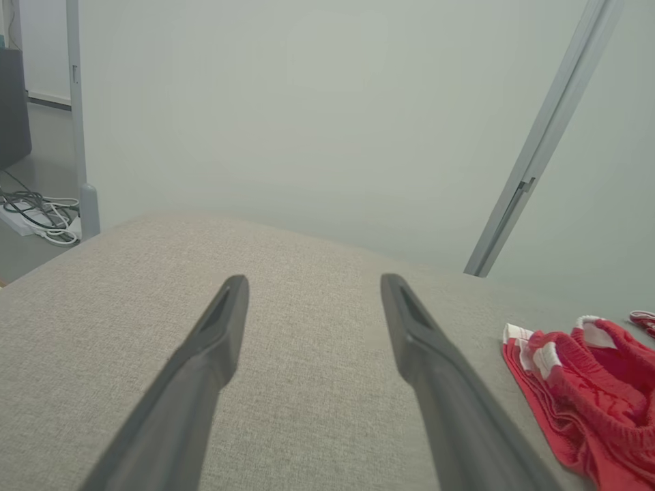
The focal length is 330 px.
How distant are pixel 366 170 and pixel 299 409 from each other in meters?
0.621

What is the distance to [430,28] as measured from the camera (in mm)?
656

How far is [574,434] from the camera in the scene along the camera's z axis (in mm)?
240

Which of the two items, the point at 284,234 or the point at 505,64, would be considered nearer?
the point at 284,234

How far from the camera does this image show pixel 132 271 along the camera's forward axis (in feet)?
1.106

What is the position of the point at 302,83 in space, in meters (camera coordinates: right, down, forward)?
(-0.053, -0.338, 0.706)

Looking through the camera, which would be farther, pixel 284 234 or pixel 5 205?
pixel 5 205

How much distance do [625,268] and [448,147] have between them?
0.556 m

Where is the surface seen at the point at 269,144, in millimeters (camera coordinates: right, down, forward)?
(-132, -228, 758)

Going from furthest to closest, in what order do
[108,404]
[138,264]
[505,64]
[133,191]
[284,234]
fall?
1. [133,191]
2. [505,64]
3. [284,234]
4. [138,264]
5. [108,404]

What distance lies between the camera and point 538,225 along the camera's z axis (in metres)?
0.800

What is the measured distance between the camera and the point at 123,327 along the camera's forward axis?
263 millimetres

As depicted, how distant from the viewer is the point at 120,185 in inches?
32.52

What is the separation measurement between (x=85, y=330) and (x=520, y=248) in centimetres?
88.3

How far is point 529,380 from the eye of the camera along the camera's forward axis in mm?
290

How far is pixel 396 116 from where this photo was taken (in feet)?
2.367

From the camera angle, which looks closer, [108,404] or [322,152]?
[108,404]

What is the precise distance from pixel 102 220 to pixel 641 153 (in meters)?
1.303

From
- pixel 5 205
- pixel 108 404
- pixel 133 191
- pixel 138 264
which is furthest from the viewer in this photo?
pixel 5 205

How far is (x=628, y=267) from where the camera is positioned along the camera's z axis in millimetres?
818

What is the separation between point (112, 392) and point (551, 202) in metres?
0.892

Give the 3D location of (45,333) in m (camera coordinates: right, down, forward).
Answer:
(-0.218, 0.068, 0.244)

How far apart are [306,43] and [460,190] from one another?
0.454 m
